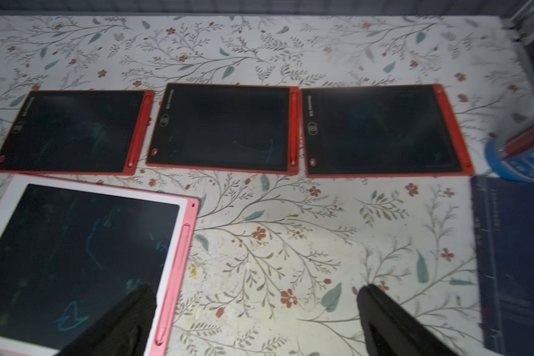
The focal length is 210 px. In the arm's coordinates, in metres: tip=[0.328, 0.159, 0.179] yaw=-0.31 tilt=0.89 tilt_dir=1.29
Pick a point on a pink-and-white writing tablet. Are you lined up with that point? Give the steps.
Pink-and-white writing tablet: at (76, 245)
Where the gripper would land, going straight down: (266, 285)
Error right in the picture ≈ -0.238 m
Error up in the picture ≈ 0.040 m
Picture right, in the arm's axes = (cos(yaw), sin(yaw)) = (cos(-0.31), sin(-0.31)) = (0.952, -0.305)
Picture up, in the arm's axes = (-sin(yaw), cos(yaw)) = (0.305, 0.952)
Move = error right · picture right + error up · picture up = -0.238 · (0.952, -0.305) + 0.040 · (0.305, 0.952) = (-0.214, 0.111) m
Goal = tip + move = (0.328, 0.159) + (-0.214, 0.111) = (0.114, 0.270) m
Length of the move = √((-0.214)² + 0.111²) = 0.241 m
Lined up (within 0.02 m)? 0.241 ≥ 0.02, so no
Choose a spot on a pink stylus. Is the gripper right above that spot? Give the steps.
Pink stylus: at (176, 278)
Where the gripper would land, going straight down: (266, 285)
Error right in the picture ≈ -0.106 m
Error up in the picture ≈ 0.007 m
Picture right, in the arm's axes = (cos(yaw), sin(yaw)) = (cos(-0.31), sin(-0.31)) = (0.952, -0.305)
Picture up, in the arm's axes = (-sin(yaw), cos(yaw)) = (0.305, 0.952)
Move = error right · picture right + error up · picture up = -0.106 · (0.952, -0.305) + 0.007 · (0.305, 0.952) = (-0.099, 0.039) m
Goal = tip + move = (0.328, 0.159) + (-0.099, 0.039) = (0.229, 0.198) m
Length of the move = √((-0.099)² + 0.039²) = 0.106 m
Lined up (within 0.02 m)? 0.106 ≥ 0.02, so no
